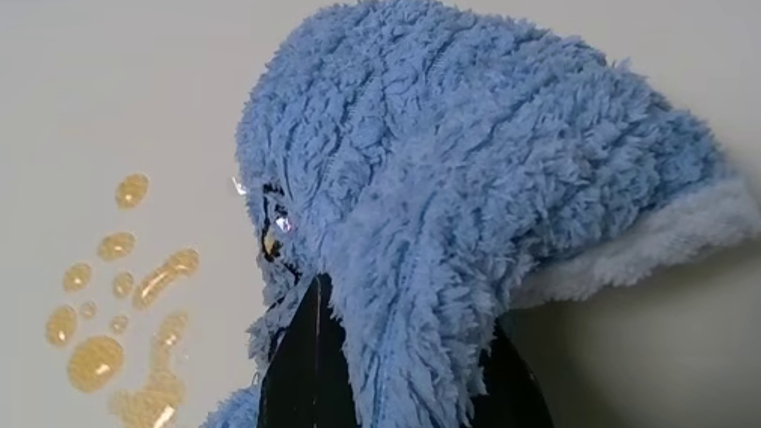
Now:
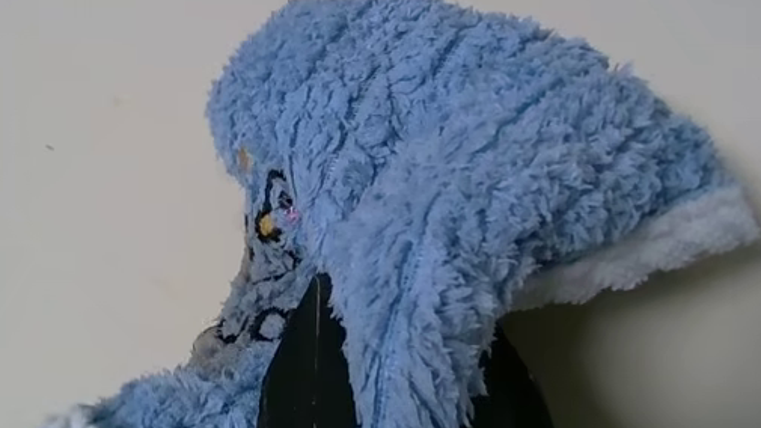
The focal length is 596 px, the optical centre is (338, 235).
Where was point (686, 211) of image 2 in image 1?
moved
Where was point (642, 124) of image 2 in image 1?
moved
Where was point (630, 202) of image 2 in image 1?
moved
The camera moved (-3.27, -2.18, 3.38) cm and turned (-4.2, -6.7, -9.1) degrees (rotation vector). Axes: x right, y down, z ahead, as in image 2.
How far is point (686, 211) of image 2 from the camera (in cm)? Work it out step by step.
In image 1: it moved, so can't triangulate
Depth ~ 10.0 cm
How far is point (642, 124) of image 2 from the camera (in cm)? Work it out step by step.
In image 1: it moved, so can't triangulate
Depth ~ 9.7 cm
